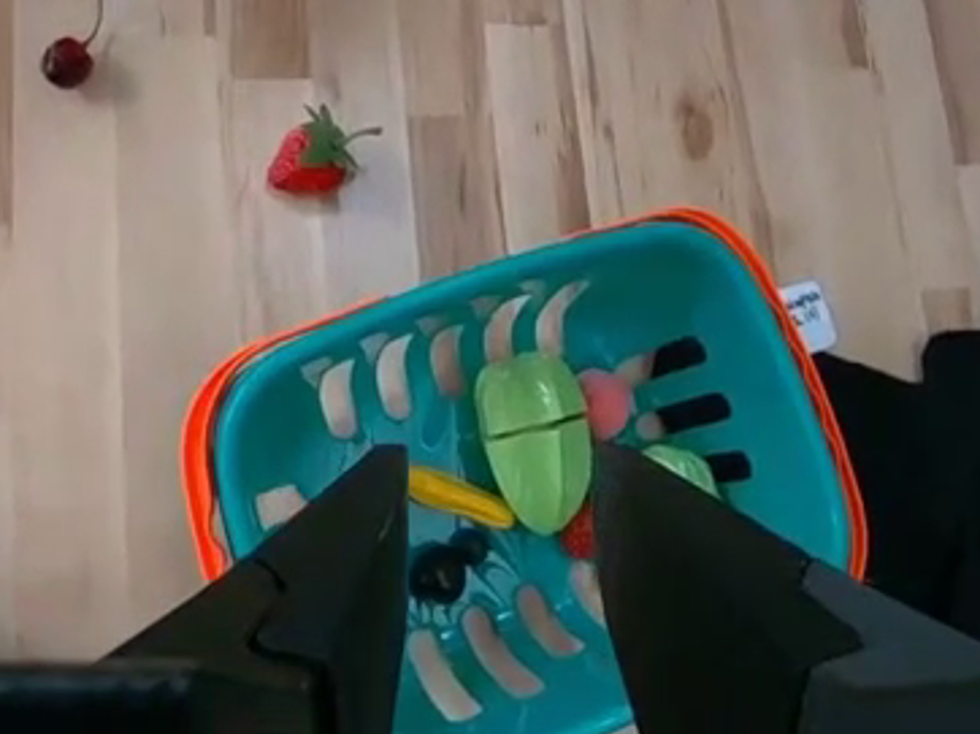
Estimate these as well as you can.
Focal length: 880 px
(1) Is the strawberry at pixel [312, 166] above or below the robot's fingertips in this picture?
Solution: In the picture, the strawberry at pixel [312, 166] is above the robot's fingertips.
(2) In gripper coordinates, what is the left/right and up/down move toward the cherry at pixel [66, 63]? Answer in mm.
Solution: Move 174mm left and 38mm up.
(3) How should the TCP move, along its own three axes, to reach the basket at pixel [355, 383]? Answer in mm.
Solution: It's 47mm left, 97mm down and 264mm forward.
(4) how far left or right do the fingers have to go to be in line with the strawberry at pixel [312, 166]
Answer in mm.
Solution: Something like 65mm left.
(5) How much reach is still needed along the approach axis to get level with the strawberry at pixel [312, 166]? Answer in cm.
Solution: 29.0cm from the fingertips.
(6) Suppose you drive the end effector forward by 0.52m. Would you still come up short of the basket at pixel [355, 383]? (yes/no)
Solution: No.
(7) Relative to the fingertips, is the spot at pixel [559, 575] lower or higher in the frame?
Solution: In the frame, the spot at pixel [559, 575] appears lower than the fingertips.
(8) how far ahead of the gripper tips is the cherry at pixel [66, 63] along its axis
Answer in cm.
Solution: About 30.5cm, forward only.
